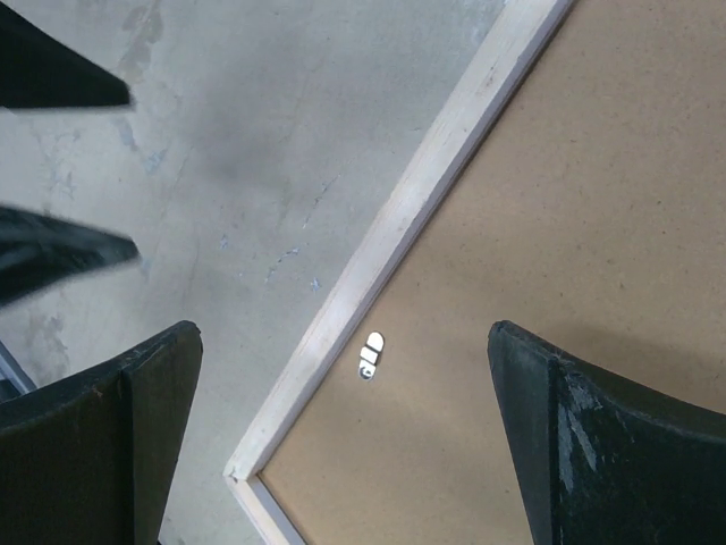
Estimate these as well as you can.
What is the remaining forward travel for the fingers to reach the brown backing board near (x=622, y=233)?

Only counting the approach direction, the brown backing board near (x=622, y=233) is forward of the fingertip plane by 3 cm.

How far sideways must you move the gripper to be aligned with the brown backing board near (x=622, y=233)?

The lateral offset of the brown backing board near (x=622, y=233) from the gripper fingertips is 9 cm right.

